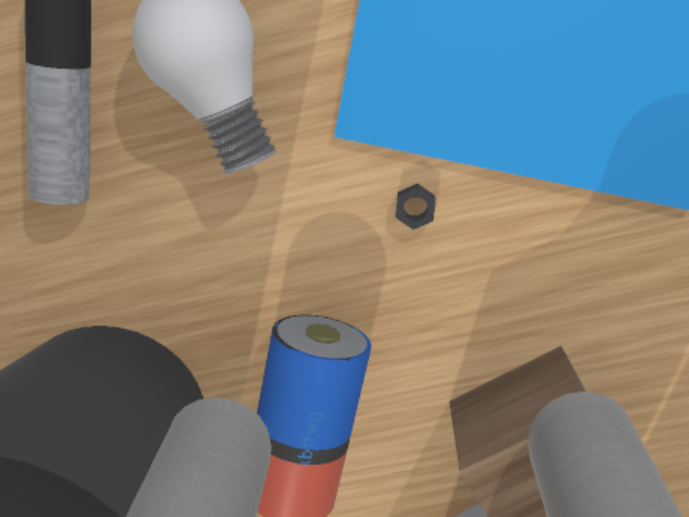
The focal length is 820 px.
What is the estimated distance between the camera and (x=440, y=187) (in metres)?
0.210

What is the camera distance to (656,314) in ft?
0.717

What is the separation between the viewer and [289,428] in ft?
0.676

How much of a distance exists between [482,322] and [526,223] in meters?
0.030

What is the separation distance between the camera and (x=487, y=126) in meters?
0.201

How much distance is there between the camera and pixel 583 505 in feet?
0.275

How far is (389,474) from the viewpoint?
23.9 centimetres

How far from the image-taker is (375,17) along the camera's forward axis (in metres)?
0.195

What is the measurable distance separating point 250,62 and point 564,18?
74 millimetres

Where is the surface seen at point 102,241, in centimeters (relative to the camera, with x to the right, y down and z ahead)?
(-6.4, -0.4, 21.9)

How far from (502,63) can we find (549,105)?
0.61 inches

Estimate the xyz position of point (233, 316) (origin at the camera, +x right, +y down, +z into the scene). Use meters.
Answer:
(-0.030, 0.016, 0.225)

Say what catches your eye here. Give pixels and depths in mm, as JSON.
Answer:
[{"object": "bulb", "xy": [204, 62], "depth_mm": 178}, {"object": "nut", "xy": [420, 218], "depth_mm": 209}, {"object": "cube", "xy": [504, 450], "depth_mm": 194}, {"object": "tile", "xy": [558, 48], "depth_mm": 195}, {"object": "battery", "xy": [310, 413], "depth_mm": 204}]

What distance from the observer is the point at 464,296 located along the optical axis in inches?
8.64

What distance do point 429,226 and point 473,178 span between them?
0.017 metres
